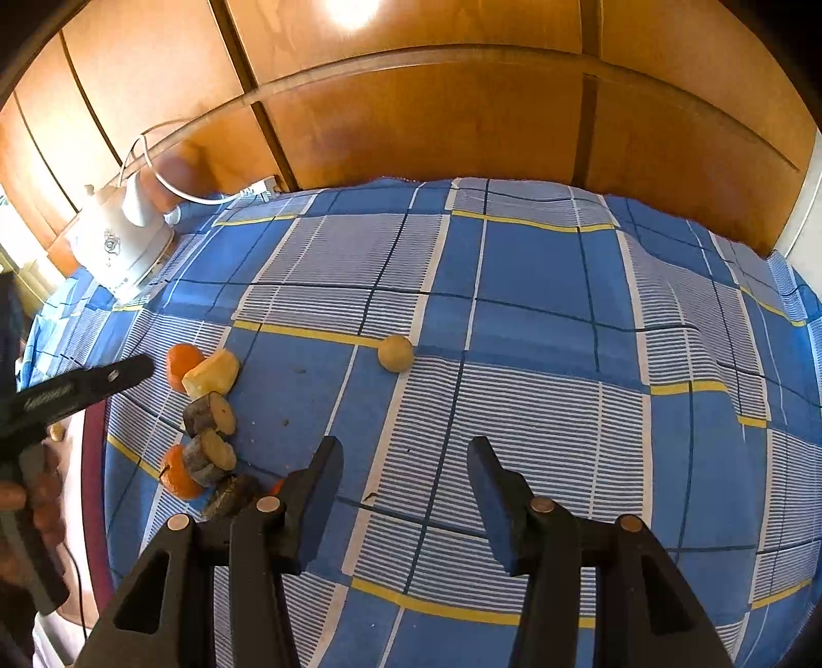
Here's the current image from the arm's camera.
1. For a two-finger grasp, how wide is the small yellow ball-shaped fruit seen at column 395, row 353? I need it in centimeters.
approximately 2.3 cm
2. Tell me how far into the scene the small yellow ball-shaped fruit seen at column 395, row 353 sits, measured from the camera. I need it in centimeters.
approximately 20.3 cm
